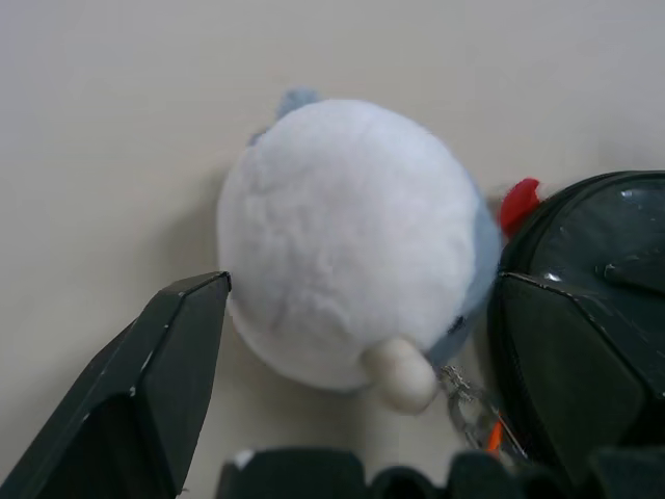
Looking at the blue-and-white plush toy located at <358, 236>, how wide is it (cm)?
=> ~7.4cm
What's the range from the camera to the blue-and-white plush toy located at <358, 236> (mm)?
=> ~89mm
